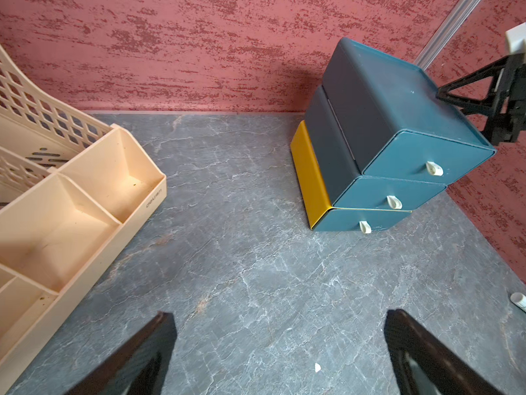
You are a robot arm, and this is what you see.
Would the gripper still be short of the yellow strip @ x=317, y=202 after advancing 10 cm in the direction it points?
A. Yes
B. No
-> A
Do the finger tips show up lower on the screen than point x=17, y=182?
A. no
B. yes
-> B
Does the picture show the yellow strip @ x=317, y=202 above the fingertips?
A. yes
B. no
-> A
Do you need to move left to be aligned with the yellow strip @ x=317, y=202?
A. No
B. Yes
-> A
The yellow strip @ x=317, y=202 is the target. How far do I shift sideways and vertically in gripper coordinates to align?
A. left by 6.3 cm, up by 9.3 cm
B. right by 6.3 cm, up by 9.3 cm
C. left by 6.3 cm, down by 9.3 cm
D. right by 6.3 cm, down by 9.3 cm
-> D
